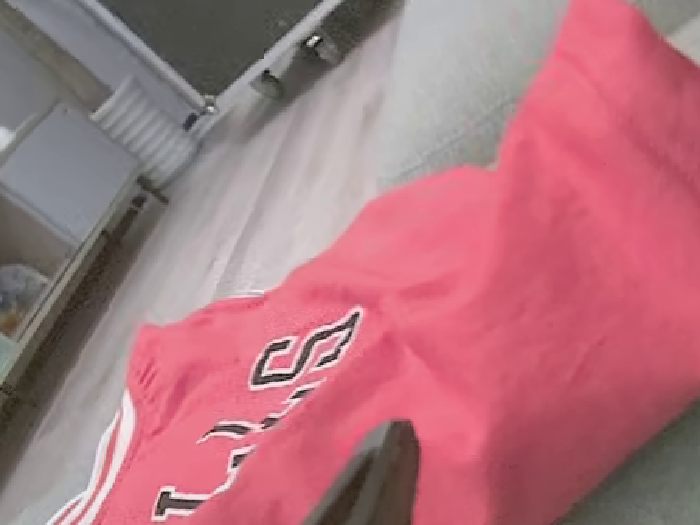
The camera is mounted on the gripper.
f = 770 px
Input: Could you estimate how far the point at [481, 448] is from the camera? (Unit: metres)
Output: 0.130m
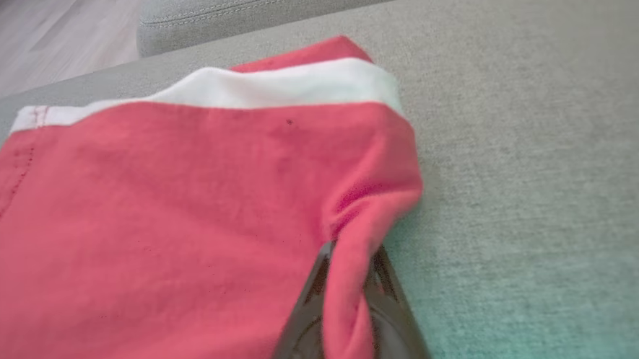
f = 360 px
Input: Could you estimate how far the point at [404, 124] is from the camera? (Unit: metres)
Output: 0.120m
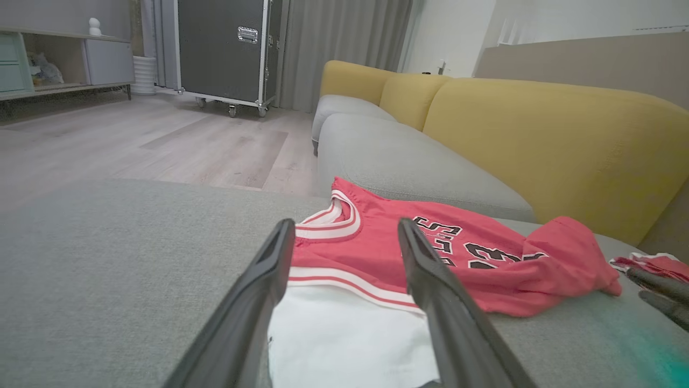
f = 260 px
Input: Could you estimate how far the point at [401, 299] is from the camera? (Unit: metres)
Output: 0.229m
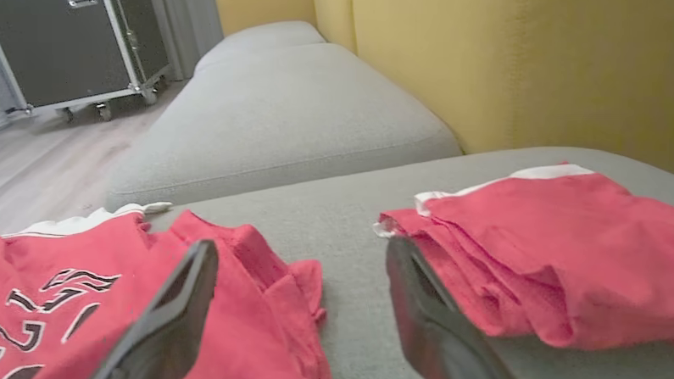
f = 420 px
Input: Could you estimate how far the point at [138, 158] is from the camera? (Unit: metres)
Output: 0.663m
